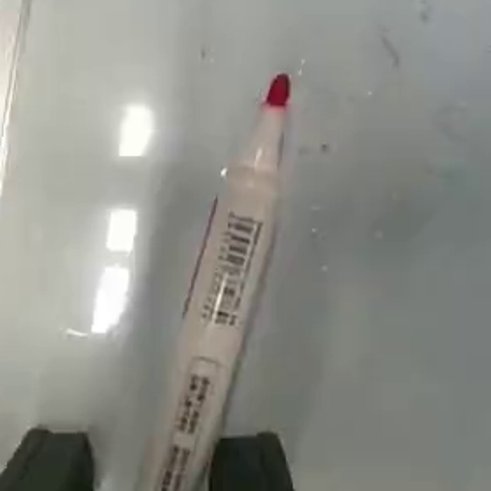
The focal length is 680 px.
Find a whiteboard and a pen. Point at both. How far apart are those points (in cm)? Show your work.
Whiteboard: pixel (470, 172), depth ~ 16.1 cm
Pen: pixel (221, 263), depth ~ 15.6 cm
Offset across the image ~ 6.3 cm
Depth offset = 16.1 - 15.6 = 0.5 cm
Total distance = sqrt(offset across the image**2 + depth offset**2) = sqrt(6.3**2 + 0.5**2) = 6.3 cm
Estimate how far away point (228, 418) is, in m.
0.169
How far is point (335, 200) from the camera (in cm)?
16.3
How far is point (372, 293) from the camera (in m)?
0.164
